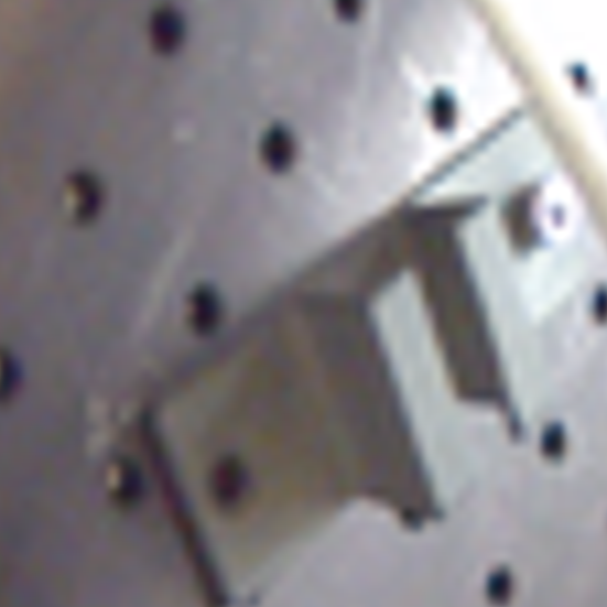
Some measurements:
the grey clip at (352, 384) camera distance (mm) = 184
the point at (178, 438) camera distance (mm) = 181
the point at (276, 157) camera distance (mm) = 202
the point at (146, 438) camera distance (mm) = 182
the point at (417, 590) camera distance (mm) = 208
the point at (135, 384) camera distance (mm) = 181
